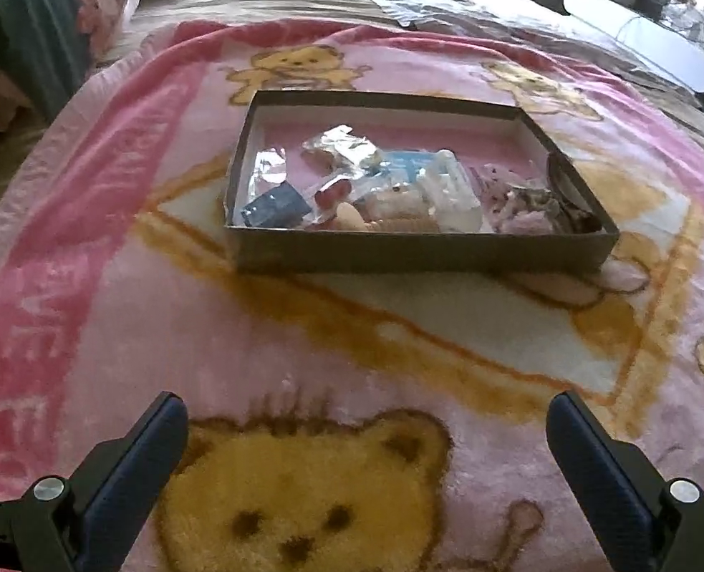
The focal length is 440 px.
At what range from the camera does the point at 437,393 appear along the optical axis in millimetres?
237

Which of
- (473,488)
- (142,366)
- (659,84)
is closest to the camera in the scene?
(473,488)

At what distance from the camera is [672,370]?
0.841 feet

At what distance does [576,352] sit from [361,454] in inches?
6.26

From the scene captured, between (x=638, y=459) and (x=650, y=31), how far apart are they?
2.187 metres

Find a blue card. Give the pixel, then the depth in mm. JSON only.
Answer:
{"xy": [276, 203], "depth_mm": 295}

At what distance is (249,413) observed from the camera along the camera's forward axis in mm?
220

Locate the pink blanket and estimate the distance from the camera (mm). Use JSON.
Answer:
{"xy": [78, 265], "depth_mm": 288}

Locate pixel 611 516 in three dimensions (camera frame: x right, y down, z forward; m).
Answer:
(0.052, 0.047, 0.069)

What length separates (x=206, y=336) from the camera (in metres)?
0.255

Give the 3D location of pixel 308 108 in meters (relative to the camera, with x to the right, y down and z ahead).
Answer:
(-0.046, -0.185, 0.434)

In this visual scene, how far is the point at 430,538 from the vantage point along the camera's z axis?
0.178 m

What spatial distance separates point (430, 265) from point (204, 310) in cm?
15.4

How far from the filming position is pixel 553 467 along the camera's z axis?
0.204 meters

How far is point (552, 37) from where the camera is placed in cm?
81.5

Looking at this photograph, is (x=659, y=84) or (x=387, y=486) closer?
(x=387, y=486)

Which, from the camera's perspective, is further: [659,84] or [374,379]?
[659,84]

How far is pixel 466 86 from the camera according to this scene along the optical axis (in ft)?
1.875

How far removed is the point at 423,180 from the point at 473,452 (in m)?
0.203

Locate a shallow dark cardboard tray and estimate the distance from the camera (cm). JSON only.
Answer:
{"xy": [415, 250], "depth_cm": 29.0}
